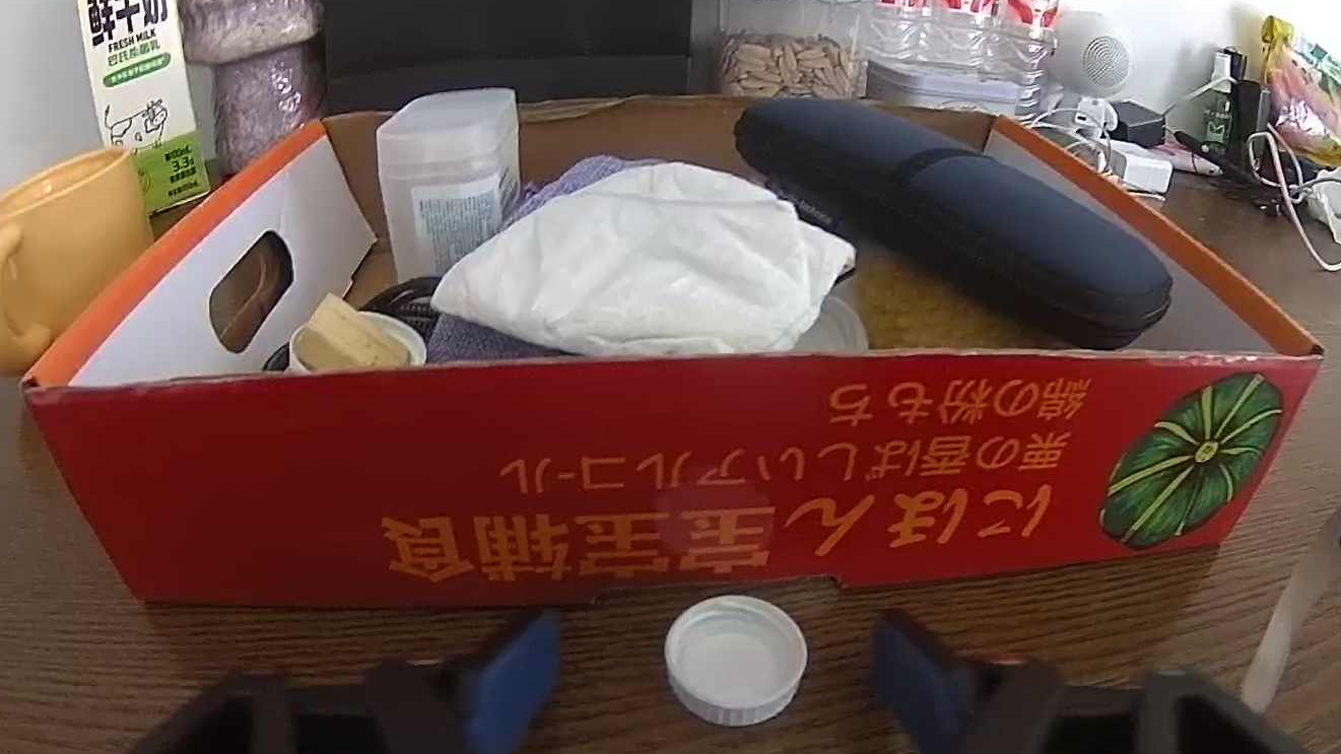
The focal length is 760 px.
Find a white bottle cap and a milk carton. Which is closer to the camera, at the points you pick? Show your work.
White bottle cap: at (737, 664), depth ≈ 15.6 cm
Milk carton: at (133, 54), depth ≈ 34.3 cm
Comparison: 15.6 < 34.3
Closer to the camera: white bottle cap
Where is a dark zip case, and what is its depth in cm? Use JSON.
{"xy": [945, 218], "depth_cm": 18.5}
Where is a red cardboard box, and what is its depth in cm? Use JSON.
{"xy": [622, 491], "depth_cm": 15.1}
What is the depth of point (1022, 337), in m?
0.183
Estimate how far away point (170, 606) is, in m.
0.164
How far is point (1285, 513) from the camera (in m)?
0.215
